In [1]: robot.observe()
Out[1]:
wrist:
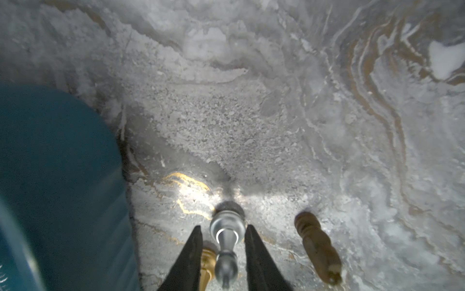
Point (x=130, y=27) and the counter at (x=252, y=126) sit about 8.6 cm from each other.
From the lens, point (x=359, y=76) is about 9.3 cm away.
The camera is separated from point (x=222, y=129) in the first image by 10.3 cm.
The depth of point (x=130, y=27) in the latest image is 9.0 cm.
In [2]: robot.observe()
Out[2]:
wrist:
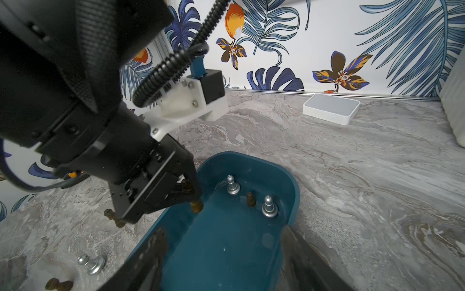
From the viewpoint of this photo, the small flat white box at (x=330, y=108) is 38.6 cm away.
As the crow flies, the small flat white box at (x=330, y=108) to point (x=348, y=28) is 19.3 cm.
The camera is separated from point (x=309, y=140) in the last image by 36.0 cm.
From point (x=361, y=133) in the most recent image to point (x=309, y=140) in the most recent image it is 10.3 cm.
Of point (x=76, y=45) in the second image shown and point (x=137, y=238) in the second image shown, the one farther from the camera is point (x=137, y=238) in the second image shown.
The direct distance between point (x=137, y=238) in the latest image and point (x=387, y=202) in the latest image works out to 40.5 cm.
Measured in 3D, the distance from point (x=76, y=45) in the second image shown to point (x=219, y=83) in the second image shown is 11.8 cm.
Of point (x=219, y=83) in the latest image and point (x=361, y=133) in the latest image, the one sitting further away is point (x=361, y=133) in the latest image.
